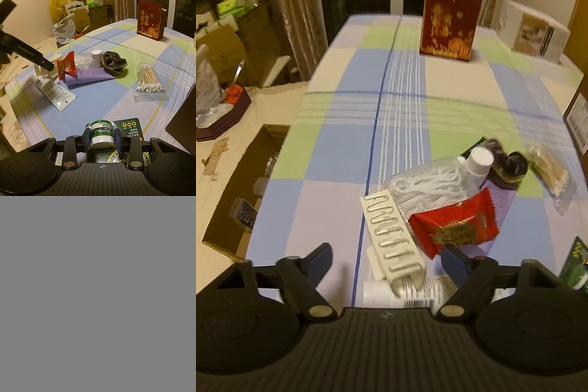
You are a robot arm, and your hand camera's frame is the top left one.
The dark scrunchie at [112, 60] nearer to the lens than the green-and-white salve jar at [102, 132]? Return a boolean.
False
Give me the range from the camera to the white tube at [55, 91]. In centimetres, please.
23 centimetres
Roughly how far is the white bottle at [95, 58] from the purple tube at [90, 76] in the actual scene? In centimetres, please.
5 centimetres
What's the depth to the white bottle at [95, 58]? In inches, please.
10 inches
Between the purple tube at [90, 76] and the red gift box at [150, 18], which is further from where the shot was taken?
The red gift box
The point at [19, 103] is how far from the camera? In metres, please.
0.24 metres
